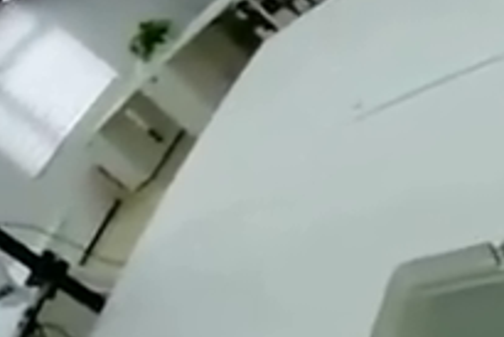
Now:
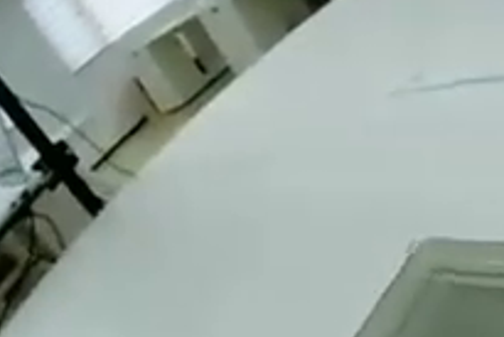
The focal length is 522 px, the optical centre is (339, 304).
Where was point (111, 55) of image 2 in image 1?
[68, 150]
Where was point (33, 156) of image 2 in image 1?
[22, 270]
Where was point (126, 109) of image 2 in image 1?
[97, 198]
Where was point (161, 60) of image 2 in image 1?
[116, 141]
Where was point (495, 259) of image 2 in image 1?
[463, 265]
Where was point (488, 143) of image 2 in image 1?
[435, 152]
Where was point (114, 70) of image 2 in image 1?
[74, 164]
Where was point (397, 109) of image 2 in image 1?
[347, 140]
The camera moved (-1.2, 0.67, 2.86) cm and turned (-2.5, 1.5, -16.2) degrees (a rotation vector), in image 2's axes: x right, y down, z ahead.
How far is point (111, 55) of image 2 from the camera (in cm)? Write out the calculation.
In image 1: (68, 150)
Lens distortion: too large to triangulate
Depth ≈ 423.8 cm
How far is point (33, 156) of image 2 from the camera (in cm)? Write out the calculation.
In image 1: (22, 270)
Lens distortion: too large to triangulate
Depth ≈ 83.5 cm
